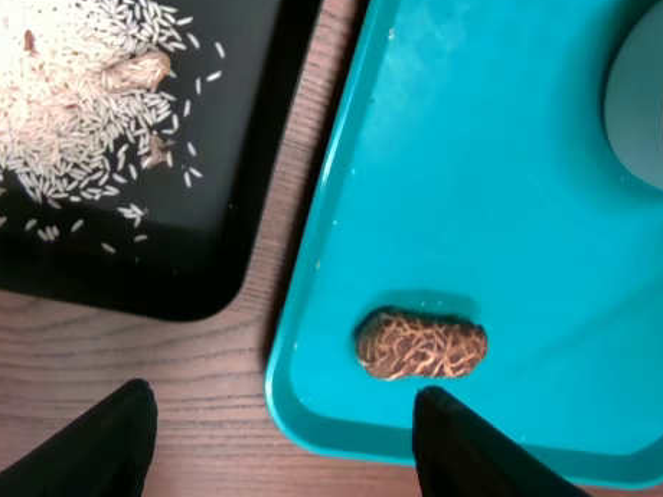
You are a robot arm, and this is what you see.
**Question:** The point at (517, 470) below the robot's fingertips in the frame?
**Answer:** yes

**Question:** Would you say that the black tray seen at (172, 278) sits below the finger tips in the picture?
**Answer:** no

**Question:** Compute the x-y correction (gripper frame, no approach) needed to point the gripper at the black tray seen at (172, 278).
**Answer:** left by 5.4 cm and down by 4.3 cm

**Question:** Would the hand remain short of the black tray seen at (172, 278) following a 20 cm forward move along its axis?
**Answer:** no

